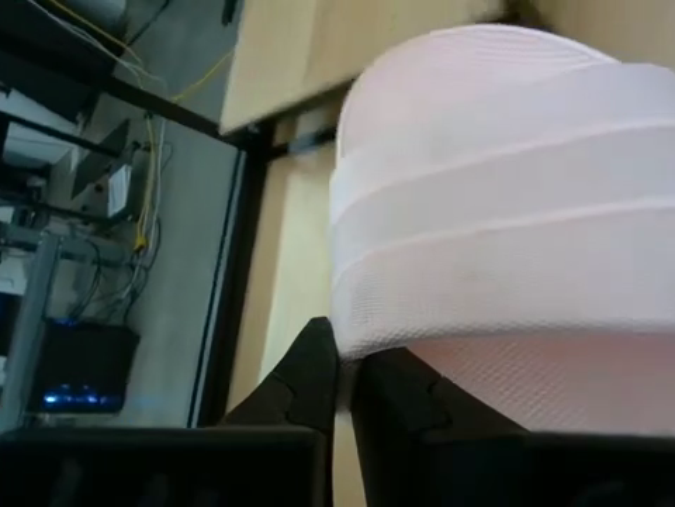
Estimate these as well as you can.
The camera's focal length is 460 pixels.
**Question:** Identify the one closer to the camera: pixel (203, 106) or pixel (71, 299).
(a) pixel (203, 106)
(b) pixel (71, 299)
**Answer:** a

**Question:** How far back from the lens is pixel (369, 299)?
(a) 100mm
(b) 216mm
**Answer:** a

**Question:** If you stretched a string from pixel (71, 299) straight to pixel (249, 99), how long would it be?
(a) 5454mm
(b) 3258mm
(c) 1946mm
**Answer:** b

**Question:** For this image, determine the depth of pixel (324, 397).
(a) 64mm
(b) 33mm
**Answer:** a

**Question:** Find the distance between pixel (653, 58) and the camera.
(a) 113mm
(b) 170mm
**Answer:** b

